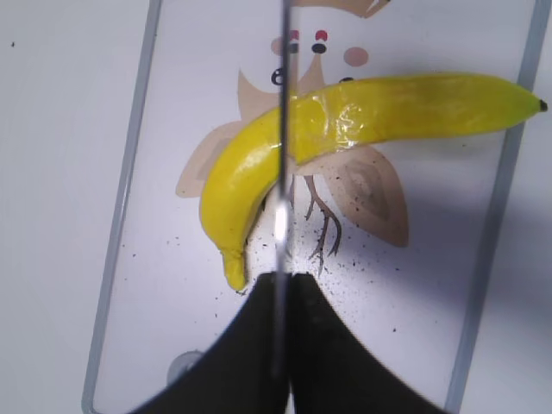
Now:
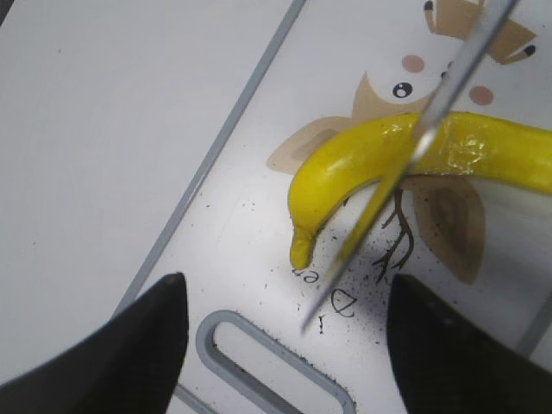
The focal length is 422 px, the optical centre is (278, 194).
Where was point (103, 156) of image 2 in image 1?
[18, 239]
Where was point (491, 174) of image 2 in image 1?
[381, 137]
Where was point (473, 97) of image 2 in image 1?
[349, 61]
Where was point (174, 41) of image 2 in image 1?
[46, 101]
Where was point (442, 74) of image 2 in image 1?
[313, 48]
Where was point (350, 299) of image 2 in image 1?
hidden
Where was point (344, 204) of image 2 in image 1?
[263, 208]
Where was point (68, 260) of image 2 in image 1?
[23, 352]
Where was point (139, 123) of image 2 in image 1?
[41, 195]
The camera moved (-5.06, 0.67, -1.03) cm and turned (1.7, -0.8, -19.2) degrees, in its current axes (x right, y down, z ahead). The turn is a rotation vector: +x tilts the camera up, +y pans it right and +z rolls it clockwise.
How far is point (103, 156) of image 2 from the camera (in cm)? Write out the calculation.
Match in image 1: (18, 239)
Lens distortion: small
Corrected for the turn = (18, 239) rotated by (-1.7, 0.8, 19.2) degrees = (23, 165)
Disparity in x = 23 - 103 = -80 px
Pixels from centre = 23 - 278 = -255 px
Depth = (focal length * move right - pixels from centre * move ahead) / disparity = (422 * (-5.06) - (-255) * (-1.03)) / (-80) = (-2135.32 - 262.65) / (-80) = -2397.97 / (-80) = 30.0 cm
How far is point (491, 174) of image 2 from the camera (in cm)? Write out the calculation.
Match in image 1: (381, 137)
Lens distortion: small
Corrected for the turn = (381, 137) rotated by (-1.7, 0.8, 19.2) degrees = (398, 187)
Disparity in x = 398 - 491 = -93 px
Pixels from centre = 398 - 278 = 120 px
Depth = (focal length * move right - pixels from centre * move ahead) / disparity = (422 * (-5.06) - 120 * (-1.03)) / (-93) = (-2135.32 - (-123.6)) / (-93) = -2011.72 / (-93) = 21.6 cm
